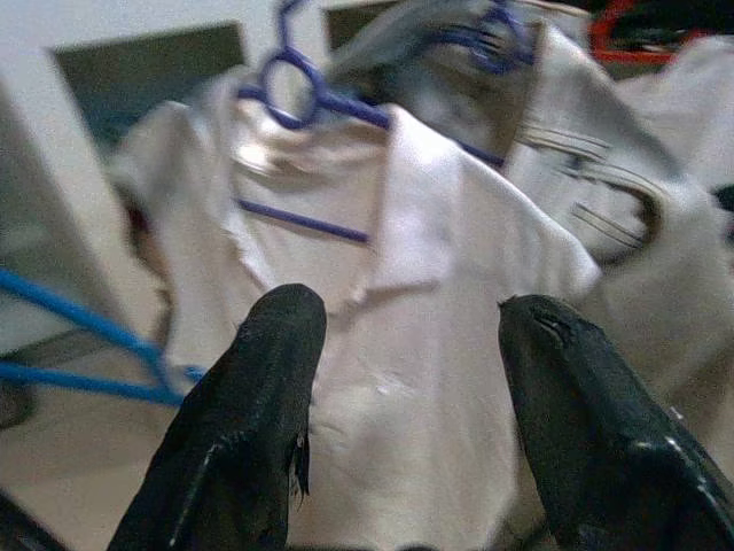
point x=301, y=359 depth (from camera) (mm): 81
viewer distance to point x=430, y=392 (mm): 299
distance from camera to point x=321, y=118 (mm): 257
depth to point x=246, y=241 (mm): 309
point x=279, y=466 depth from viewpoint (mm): 70
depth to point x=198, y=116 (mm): 286
